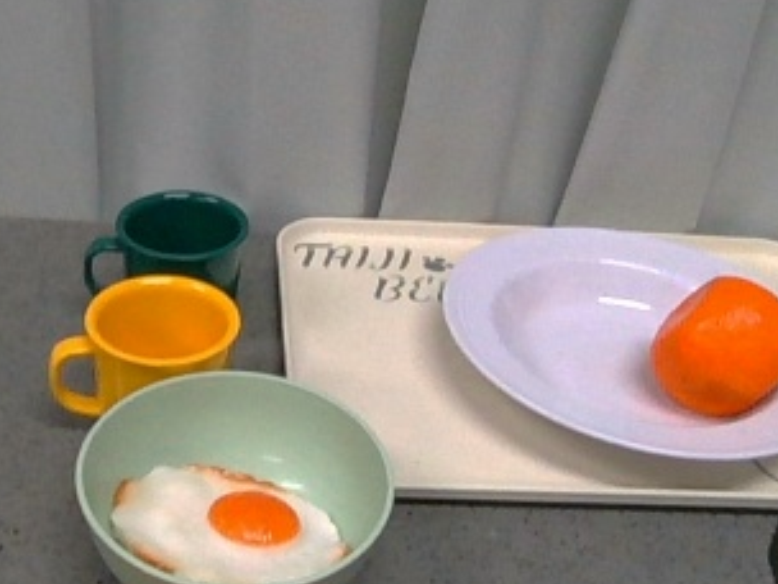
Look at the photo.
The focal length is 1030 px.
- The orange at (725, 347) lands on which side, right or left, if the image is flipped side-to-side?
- Left
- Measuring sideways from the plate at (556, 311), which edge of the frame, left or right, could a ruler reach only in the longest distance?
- Left
